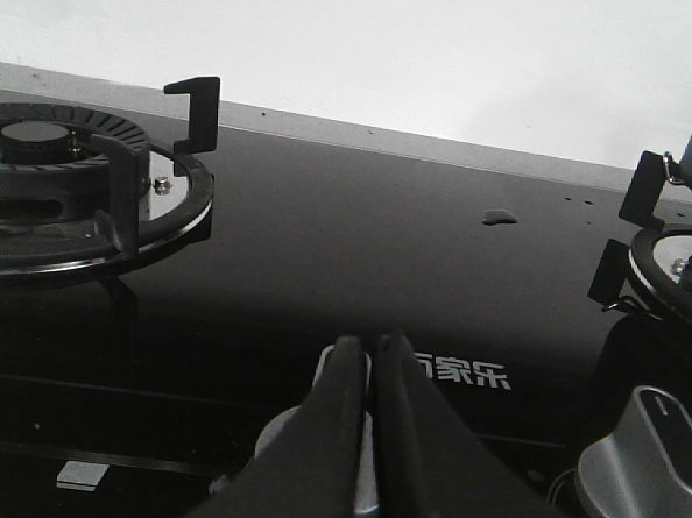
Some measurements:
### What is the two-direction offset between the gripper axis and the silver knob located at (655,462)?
right 8.1 centimeters and down 5.3 centimeters

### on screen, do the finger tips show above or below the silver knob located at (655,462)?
above

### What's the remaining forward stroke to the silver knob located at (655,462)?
3.2 centimeters

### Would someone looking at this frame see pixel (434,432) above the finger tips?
no

